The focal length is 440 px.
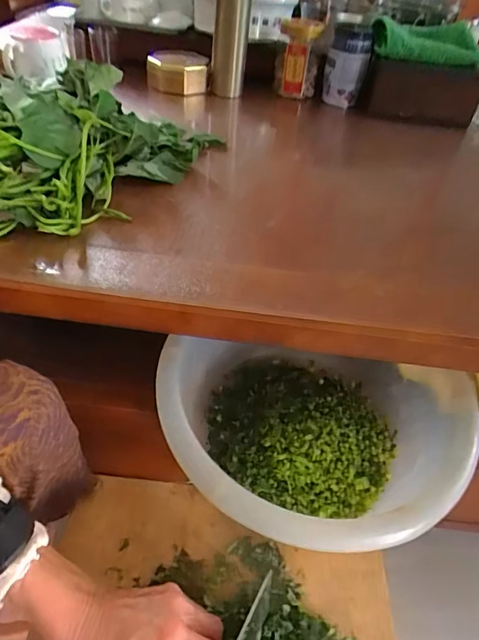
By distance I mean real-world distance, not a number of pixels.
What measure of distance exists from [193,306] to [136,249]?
0.112 meters

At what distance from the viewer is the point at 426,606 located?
2.207 ft

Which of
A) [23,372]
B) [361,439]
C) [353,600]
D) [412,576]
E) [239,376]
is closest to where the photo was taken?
[23,372]

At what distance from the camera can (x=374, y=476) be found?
0.503 metres

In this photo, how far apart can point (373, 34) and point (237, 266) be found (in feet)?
2.128

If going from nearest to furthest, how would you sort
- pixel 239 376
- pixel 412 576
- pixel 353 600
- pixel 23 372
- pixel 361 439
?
pixel 23 372
pixel 353 600
pixel 361 439
pixel 239 376
pixel 412 576

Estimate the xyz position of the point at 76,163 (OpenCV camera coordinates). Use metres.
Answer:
(-0.190, -0.182, 0.511)

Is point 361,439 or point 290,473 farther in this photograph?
point 361,439

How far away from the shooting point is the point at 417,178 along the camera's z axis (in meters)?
1.003

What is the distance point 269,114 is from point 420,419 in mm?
698

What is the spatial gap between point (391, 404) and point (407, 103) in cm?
60.1

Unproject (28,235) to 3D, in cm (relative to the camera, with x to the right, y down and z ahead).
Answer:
(-22.8, -9.1, 47.4)

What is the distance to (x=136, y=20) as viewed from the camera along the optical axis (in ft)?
3.218

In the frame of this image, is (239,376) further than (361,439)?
Yes

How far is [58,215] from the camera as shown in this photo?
473mm

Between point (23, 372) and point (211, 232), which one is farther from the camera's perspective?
point (211, 232)

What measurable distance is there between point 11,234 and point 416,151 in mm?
811

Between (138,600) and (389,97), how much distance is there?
901 mm

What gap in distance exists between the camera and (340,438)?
1.626ft

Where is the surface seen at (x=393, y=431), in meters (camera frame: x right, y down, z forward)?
(0.194, 0.141, 0.556)

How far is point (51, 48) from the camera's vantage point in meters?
0.753

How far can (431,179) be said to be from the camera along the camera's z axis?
3.330 feet

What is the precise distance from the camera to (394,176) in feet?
3.305
